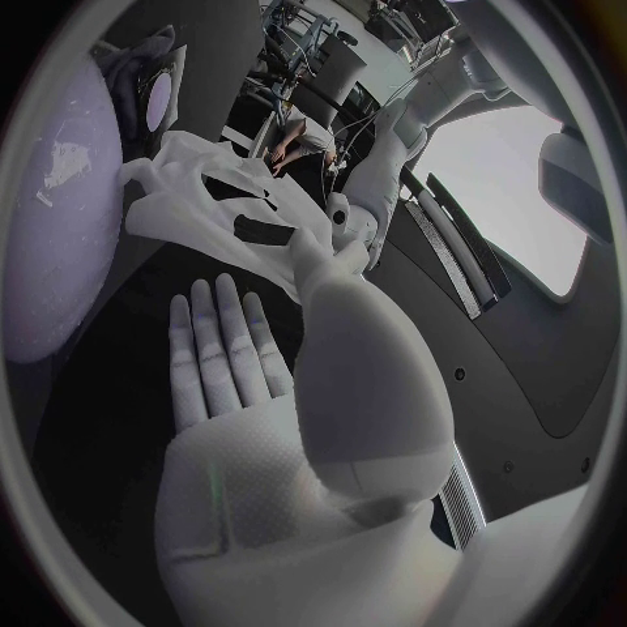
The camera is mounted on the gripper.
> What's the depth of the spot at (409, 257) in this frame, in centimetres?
165.1 centimetres
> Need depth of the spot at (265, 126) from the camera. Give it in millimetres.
1075 millimetres
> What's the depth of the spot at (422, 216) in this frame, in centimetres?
47.1 centimetres
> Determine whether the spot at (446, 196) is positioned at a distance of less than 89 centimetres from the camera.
yes
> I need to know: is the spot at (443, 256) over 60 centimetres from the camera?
no
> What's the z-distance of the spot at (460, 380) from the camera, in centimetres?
100.1 centimetres
